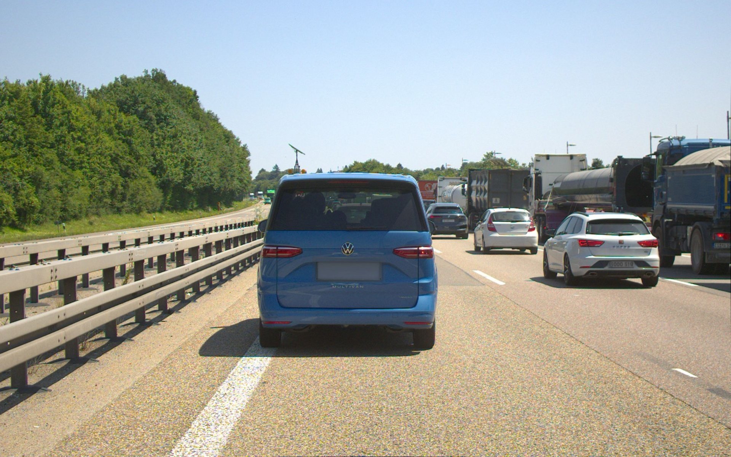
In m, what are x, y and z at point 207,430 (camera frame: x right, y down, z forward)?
(-1.06, 1.40, 8.93)

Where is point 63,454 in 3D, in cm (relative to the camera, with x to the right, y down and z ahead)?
(-184, 141, 802)

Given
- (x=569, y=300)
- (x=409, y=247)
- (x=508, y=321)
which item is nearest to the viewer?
(x=409, y=247)

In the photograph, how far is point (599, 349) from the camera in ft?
46.4

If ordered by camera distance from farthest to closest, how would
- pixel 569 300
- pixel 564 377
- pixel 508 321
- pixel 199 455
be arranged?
1. pixel 569 300
2. pixel 508 321
3. pixel 564 377
4. pixel 199 455

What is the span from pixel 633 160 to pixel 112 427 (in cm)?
3307

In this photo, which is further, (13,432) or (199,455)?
(13,432)

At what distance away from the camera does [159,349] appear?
13.9 metres

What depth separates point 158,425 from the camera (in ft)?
30.0

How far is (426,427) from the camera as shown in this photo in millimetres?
9088

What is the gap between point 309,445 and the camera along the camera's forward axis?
8388mm

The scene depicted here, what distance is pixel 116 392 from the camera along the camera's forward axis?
422 inches

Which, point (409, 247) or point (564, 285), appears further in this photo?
point (564, 285)

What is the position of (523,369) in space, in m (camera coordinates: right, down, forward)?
(1.53, 1.37, 12.42)

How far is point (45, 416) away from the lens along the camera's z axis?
949 centimetres

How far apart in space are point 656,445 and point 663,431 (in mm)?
431

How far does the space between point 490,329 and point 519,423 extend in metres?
7.01

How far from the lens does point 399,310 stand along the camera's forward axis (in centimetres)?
1300

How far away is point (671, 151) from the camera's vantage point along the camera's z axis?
3426 cm

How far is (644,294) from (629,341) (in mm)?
8038

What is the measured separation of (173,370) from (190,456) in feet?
13.6

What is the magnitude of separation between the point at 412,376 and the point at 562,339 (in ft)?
13.0

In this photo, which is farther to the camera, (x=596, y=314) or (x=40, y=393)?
(x=596, y=314)
